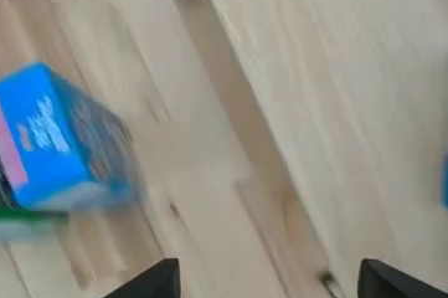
> Of the two upright gridlines in a rule-of-thirds overlay, which one, left or right, is closer to the blue box at (51,139)?
left
> If the camera turned away from the blue box at (51,139) by mistake, from which edge of the view would the blue box at (51,139) leave, right or left?
left
